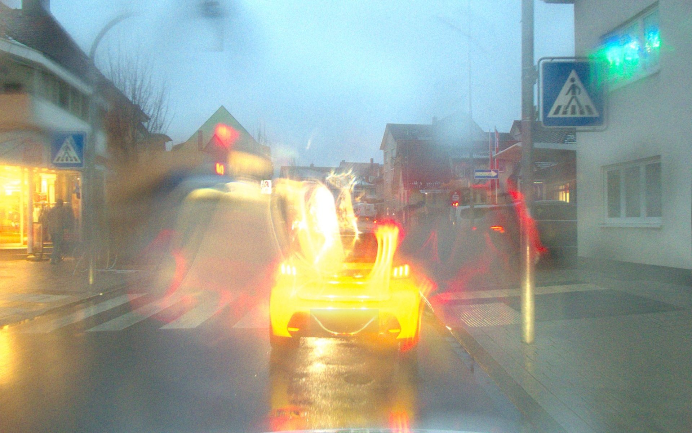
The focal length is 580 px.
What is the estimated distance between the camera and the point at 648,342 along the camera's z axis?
21.2 feet

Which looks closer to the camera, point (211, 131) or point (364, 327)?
point (364, 327)

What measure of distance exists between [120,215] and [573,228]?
777 inches

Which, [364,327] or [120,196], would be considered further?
[120,196]

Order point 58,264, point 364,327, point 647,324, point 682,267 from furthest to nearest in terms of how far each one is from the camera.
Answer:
point 58,264, point 682,267, point 647,324, point 364,327

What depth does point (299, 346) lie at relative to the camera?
5976mm

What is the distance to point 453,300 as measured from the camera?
10.5 m

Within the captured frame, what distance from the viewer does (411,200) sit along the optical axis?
2398 inches

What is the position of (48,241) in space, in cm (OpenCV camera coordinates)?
(-1065, 96, 2045)

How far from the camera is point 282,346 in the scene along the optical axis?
6003 millimetres

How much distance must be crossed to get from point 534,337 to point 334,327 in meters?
2.49

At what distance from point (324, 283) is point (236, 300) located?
509 cm

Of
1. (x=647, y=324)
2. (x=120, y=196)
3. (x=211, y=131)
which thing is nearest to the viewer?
(x=647, y=324)

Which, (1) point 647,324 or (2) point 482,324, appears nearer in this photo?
(1) point 647,324

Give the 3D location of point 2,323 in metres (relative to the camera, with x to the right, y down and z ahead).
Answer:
(-5.28, 1.59, 8.80)

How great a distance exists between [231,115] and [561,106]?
65483 mm

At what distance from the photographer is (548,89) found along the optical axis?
6822 millimetres

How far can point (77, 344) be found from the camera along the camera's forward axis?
7.20m

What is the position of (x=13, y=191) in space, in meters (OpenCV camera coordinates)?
(-13.94, -0.86, 24.01)

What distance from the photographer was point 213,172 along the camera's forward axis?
37512 millimetres

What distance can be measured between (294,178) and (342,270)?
5087 centimetres

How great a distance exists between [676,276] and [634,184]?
2594 mm

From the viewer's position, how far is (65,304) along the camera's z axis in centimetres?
1044
